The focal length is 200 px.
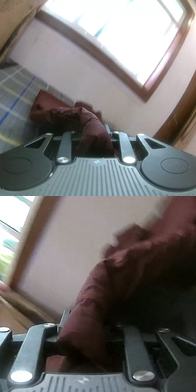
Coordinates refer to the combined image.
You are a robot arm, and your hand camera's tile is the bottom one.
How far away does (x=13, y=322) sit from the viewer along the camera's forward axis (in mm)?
1028

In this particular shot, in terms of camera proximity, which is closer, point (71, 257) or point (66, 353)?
point (66, 353)

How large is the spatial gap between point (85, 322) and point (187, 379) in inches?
2.24

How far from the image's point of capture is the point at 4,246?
1.021m

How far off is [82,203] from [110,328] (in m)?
0.715

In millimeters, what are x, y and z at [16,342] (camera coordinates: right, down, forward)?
(-35, 22, 86)

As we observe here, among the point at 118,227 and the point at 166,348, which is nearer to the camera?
the point at 166,348

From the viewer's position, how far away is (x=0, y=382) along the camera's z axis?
2.25 inches

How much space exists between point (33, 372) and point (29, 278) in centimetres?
99.9

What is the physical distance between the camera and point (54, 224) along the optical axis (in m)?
0.796

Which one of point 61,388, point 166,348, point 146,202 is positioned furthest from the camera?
point 146,202

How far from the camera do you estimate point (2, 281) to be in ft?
3.476

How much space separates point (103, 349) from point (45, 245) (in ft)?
2.735

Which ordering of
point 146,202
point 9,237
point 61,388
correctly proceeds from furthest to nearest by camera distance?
point 9,237
point 146,202
point 61,388

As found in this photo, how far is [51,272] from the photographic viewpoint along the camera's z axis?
95.4 centimetres

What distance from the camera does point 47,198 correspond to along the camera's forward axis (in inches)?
28.67

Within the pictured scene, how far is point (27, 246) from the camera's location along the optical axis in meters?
0.881

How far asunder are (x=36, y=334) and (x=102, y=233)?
0.745 metres

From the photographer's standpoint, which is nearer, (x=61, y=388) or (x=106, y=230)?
(x=61, y=388)

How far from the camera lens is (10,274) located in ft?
3.253

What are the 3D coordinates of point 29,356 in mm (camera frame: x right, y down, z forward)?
(-24, 23, 70)

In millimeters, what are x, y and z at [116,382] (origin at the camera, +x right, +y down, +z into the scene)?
(6, 27, 60)

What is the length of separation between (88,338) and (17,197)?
0.954 meters
